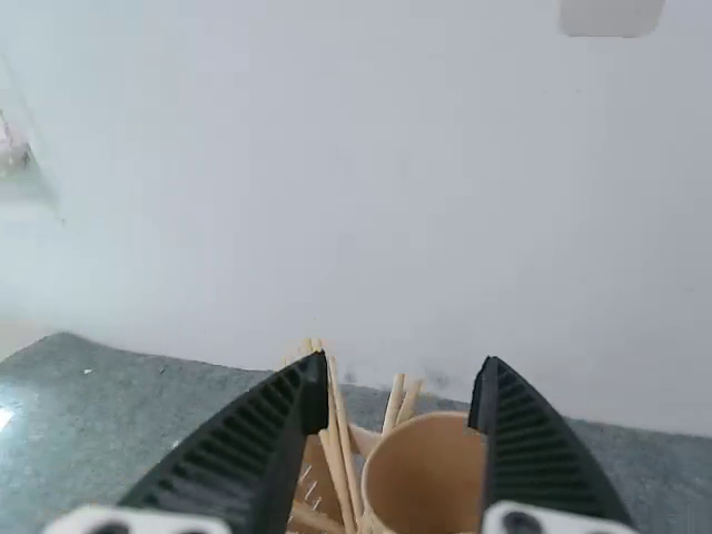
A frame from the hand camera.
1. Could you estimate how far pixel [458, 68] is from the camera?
approx. 335 millimeters
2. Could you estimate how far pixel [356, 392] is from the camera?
approx. 524 millimeters
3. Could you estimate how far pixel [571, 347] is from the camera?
approx. 427 millimeters
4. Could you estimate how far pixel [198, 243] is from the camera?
approx. 509 millimeters
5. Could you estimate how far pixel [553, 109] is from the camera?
approx. 331 millimeters
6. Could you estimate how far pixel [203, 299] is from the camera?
approx. 558 millimeters
